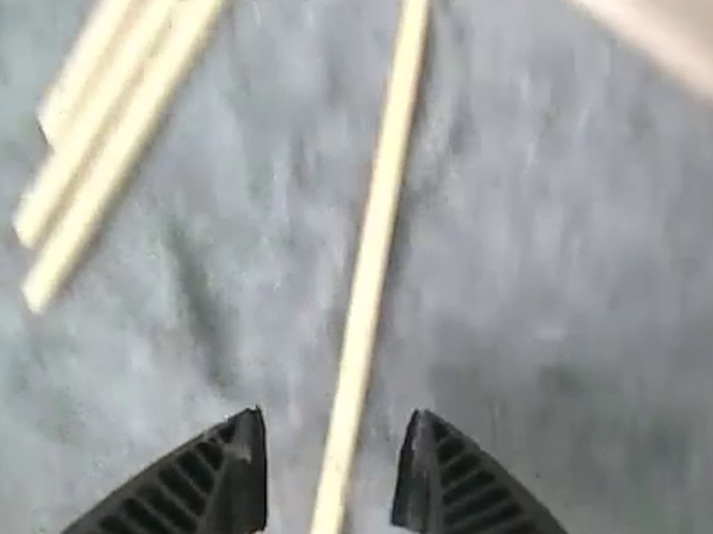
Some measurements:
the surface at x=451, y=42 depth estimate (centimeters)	17.9
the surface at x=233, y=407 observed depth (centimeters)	17.2
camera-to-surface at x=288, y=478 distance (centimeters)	16.9
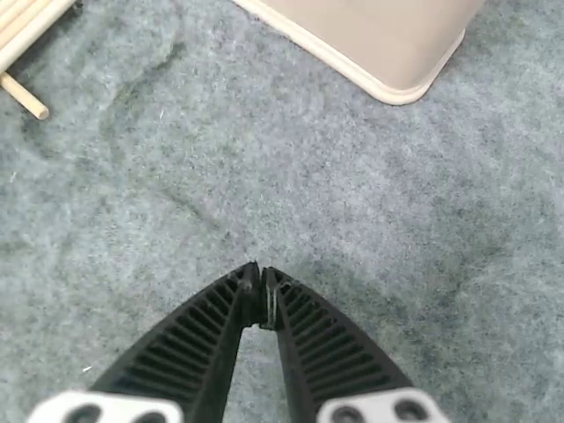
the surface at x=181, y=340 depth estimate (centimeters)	9.6
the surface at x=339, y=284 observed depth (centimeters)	16.1
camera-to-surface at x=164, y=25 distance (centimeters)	18.6
